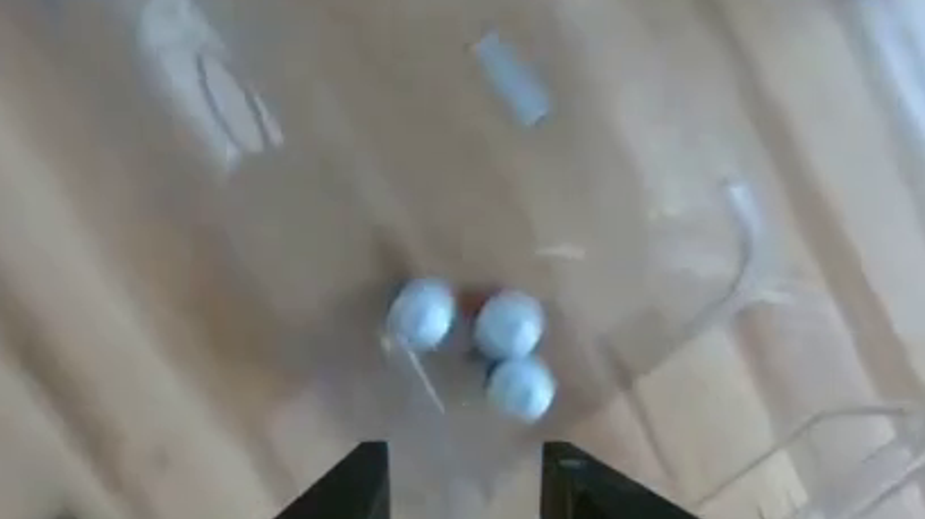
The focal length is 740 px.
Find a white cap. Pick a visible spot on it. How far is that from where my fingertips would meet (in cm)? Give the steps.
Where the fingertips would meet: pixel (473, 470), depth ≈ 10.9 cm
White cap: pixel (522, 384), depth ≈ 22.6 cm
Ahead = object depth - fingertip depth = 22.6 - 10.9 = 11.7 cm
Right of the fingertips ≈ 2.7 cm
Down from the fingertips ≈ -0.7 cm
Total distance = √(ahead² + right² + down²) = √(11.7² + 2.7² + (-0.7)²) = 12.0 cm
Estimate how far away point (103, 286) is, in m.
0.244
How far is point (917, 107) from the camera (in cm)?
27.3
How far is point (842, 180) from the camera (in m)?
0.274
